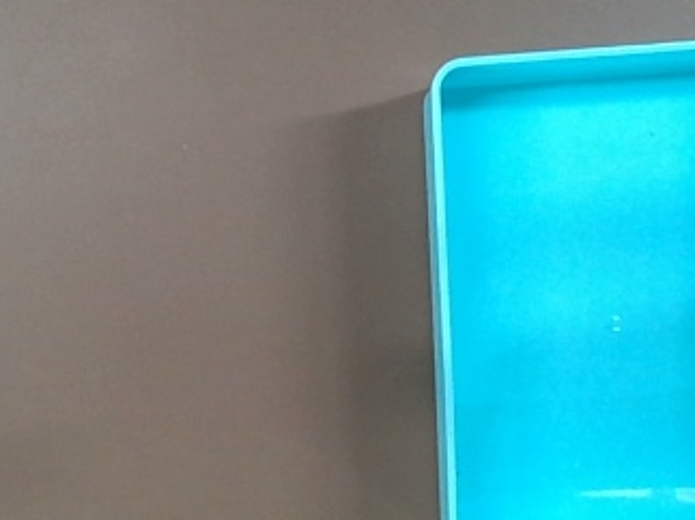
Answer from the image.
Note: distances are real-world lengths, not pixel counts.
the point at (599, 213) to the point at (186, 432) dist = 28.9 cm
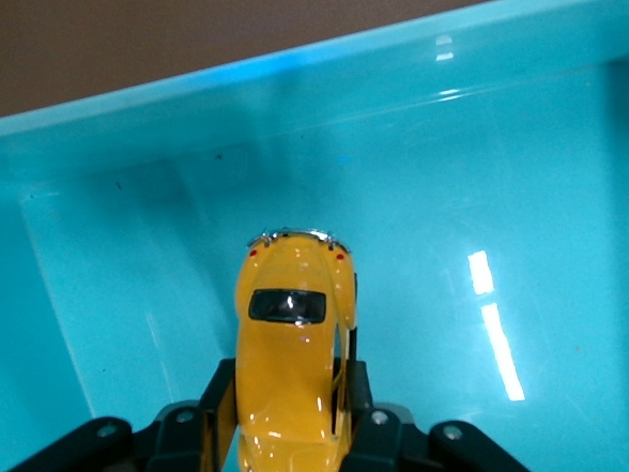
the point at (334, 122) to the point at (341, 115) dist = 0.5 cm
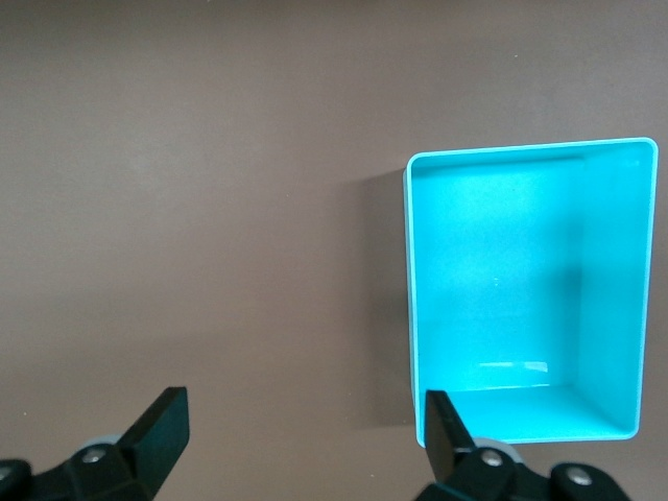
the point at (407, 60) to the point at (16, 382) dist = 67.0 cm
